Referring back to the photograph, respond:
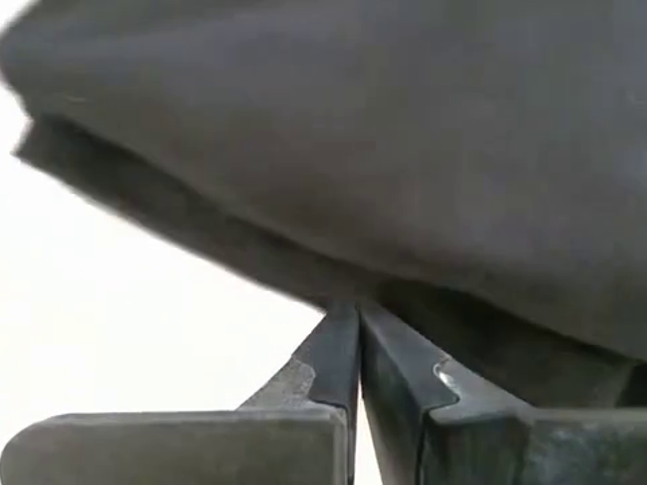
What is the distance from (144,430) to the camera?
0.035 m

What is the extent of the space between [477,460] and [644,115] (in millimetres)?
200

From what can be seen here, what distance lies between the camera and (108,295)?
15.4 cm

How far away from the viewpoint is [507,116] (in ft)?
0.570

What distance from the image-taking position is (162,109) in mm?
139

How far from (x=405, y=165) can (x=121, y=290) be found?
11.1 centimetres

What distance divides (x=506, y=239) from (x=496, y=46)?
8.3cm

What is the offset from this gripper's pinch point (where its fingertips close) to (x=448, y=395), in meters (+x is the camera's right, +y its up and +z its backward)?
(0.010, -0.001, 0.048)

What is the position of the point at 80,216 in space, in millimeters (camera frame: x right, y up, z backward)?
(-92, 10, -163)

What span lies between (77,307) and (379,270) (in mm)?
107

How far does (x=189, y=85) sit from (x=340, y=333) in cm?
10.3

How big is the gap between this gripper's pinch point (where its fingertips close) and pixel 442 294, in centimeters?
5.6

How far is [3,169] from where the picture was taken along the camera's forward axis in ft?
0.540

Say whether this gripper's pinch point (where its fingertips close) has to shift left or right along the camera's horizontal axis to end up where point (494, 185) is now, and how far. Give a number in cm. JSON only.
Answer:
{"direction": "right", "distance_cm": 5.5}

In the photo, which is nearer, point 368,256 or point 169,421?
point 169,421

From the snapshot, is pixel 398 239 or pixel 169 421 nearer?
pixel 169 421

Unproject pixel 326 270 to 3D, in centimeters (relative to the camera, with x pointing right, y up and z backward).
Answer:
(0.1, -1.0, -15.3)

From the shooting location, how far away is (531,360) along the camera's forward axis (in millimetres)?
151

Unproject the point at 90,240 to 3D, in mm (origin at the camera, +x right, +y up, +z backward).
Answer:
(-87, 1, -160)

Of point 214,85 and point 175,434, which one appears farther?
point 214,85

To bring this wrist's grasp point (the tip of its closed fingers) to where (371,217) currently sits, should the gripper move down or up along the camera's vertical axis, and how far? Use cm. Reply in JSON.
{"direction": "up", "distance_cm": 2.8}

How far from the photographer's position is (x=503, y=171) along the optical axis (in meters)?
0.165

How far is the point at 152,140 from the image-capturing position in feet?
0.450

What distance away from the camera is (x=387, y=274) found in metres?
0.153

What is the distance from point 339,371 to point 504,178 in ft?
0.407
